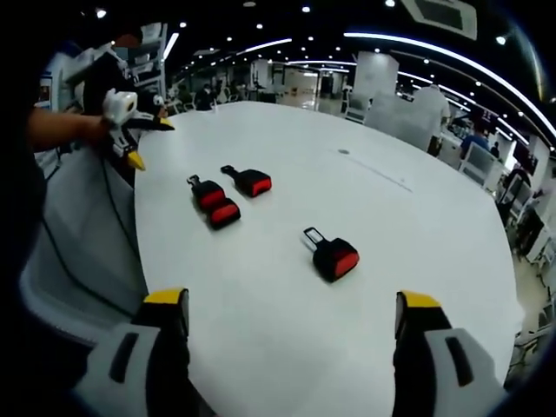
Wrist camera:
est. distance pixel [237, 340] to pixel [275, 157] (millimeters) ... 446
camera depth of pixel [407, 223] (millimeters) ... 310
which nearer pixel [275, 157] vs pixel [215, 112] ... pixel [275, 157]
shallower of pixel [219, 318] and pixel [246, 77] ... pixel [219, 318]
